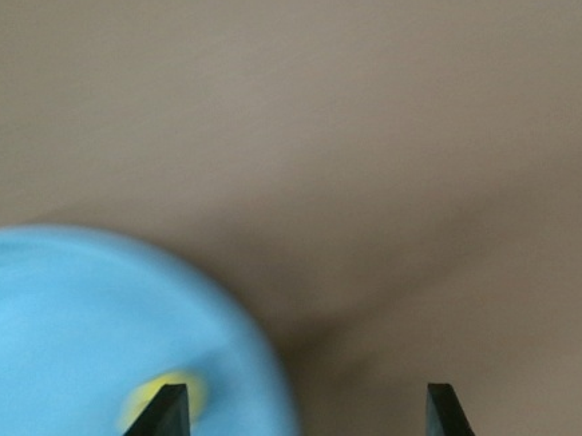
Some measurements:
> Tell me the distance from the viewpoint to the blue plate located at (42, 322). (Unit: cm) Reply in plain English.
22.7cm or so.
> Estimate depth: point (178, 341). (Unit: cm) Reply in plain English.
22.7cm from the camera.
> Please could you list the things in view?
Round blue plate-like item, small yellow object, brownish surface, dark gripper fingertips
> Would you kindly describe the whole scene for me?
A blurry close-up shows a round, light blue item that looks like a plate at the lower left, with a small yellow object on it. The surface around it is plain and brownish, with soft shadows. Two dark gripper fingertips show at the bottom edge.
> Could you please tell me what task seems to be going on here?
Possibly picking up or placing a small object
